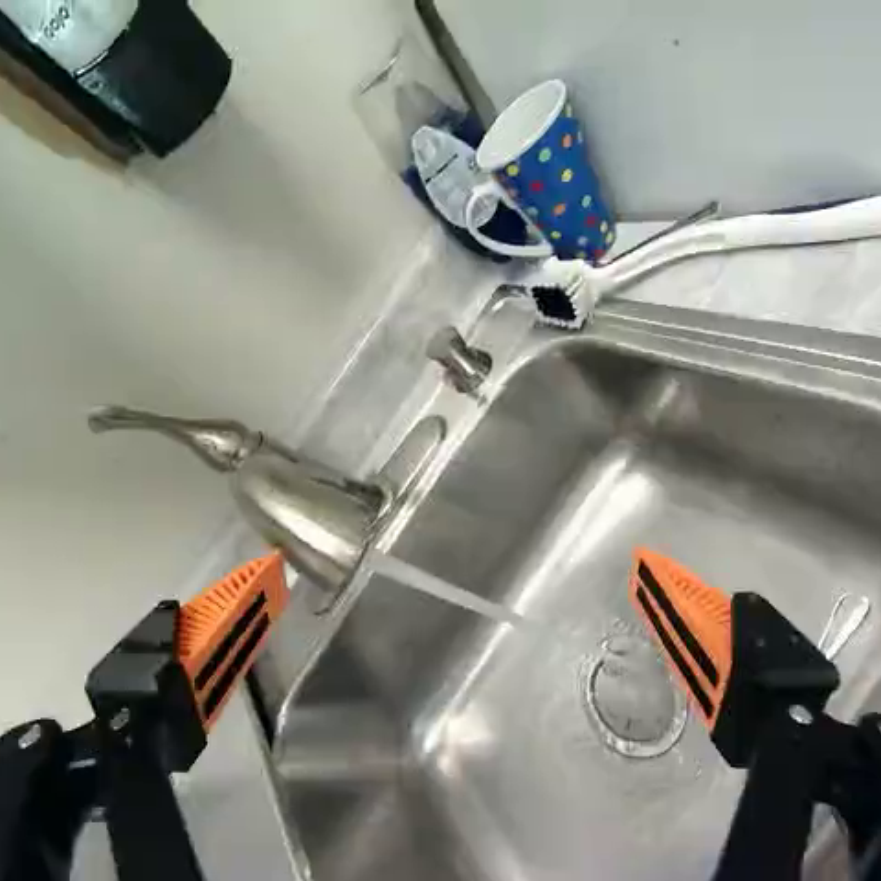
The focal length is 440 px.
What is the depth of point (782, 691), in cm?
10.7
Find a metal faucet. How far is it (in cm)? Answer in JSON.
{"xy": [312, 512], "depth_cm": 22.9}
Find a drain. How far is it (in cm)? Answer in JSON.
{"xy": [639, 711], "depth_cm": 45.4}
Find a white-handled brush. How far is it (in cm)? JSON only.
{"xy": [566, 289], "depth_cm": 39.3}
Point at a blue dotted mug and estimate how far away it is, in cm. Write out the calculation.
Location: (533, 151)
Endpoints: (465, 209), (590, 165)
Apparent size = sqrt((590 - 465)**2 + (209 - 165)**2) = 133 px
Actual size ~ 11.5 cm
Distance = focal length * actual size / apparent size = 440 * 11.5 / 133 = 38.0 cm
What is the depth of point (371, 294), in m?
0.513
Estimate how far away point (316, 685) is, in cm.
47.4
